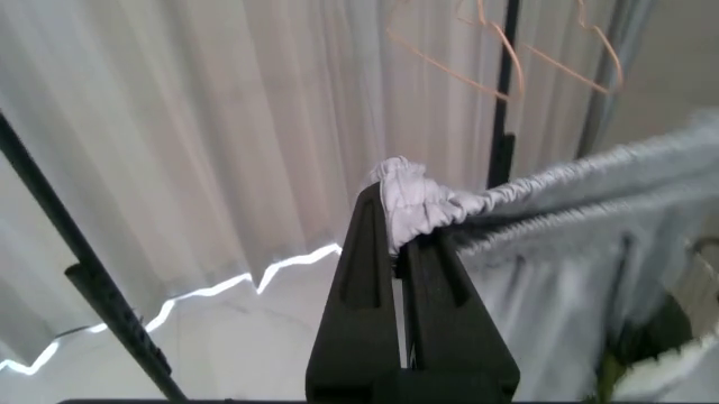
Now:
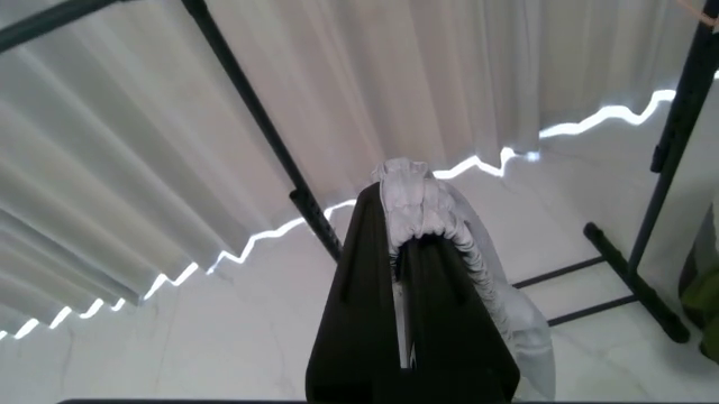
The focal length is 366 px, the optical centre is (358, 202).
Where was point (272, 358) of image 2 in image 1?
out of view
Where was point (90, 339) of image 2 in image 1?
out of view
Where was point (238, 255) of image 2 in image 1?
[29, 364]
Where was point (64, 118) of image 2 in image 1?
out of view
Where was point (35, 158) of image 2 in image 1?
out of view
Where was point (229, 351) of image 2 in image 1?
out of view
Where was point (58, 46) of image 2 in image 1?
out of view
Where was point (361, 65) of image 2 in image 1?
[214, 139]
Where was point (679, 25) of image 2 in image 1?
[490, 140]
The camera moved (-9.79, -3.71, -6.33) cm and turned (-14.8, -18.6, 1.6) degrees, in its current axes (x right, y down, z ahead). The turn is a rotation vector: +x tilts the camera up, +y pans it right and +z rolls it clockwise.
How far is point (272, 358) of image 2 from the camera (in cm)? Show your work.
Match in image 1: out of view, so can't triangulate
Estimated depth ≈ 128.1 cm
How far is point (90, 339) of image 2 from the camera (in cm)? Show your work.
Match in image 1: out of view, so can't triangulate
Estimated depth ≈ 161.5 cm
